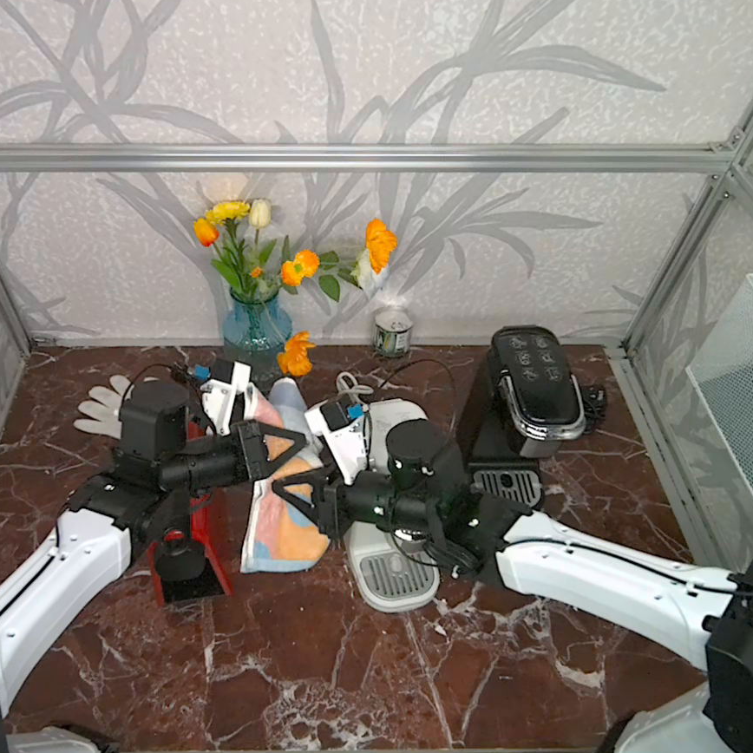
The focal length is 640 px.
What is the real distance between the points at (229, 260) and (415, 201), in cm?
32.0
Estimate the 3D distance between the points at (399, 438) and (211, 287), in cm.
65.7
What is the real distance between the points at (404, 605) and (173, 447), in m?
0.445
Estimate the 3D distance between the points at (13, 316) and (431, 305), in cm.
78.9
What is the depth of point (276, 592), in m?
0.919
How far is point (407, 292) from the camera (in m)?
1.197
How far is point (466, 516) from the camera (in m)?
0.632
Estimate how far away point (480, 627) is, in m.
0.887
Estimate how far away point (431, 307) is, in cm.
122.1
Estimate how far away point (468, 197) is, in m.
1.047
